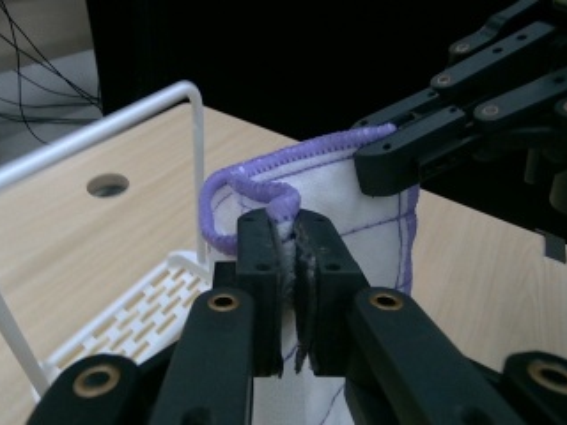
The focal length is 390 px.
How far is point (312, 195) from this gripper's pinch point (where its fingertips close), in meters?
0.023

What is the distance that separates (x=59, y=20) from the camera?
4.773 feet

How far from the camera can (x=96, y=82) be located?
199.9 cm

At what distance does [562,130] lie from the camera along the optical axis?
4.88 inches

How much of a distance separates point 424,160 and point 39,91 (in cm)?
226.6

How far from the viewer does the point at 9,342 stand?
0.594 feet

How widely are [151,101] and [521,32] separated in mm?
169

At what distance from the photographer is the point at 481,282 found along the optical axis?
41.1cm

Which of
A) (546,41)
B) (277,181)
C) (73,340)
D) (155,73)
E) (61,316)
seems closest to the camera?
(277,181)

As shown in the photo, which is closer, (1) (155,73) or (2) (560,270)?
(2) (560,270)

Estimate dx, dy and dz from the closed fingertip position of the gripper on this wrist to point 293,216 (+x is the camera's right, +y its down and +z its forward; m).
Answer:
(0.003, -0.006, -0.008)

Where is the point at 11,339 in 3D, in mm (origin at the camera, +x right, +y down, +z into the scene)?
(-135, 63, 179)

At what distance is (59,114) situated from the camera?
5.821 ft

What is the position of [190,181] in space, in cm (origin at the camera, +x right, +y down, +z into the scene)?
(-11.8, -3.9, 47.7)

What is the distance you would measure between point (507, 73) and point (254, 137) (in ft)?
1.463

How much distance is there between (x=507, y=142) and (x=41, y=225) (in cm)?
41.2

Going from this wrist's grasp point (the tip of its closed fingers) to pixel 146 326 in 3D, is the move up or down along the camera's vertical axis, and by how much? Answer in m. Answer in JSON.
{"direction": "down", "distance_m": 0.084}

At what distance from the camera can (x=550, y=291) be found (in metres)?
0.417

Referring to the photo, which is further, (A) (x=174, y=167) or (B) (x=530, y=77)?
(A) (x=174, y=167)

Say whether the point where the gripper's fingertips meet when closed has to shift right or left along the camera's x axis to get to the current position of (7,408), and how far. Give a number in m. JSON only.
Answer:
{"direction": "left", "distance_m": 0.190}

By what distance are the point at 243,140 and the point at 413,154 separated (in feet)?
1.470

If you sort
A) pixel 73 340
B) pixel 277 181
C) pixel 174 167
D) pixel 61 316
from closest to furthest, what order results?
pixel 277 181
pixel 73 340
pixel 61 316
pixel 174 167

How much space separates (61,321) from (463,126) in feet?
1.049

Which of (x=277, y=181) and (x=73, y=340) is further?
(x=73, y=340)

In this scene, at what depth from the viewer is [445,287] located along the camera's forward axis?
399 millimetres

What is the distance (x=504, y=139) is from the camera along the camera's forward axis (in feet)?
0.448

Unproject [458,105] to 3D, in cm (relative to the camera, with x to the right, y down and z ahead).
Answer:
(6.9, -4.3, 15.9)
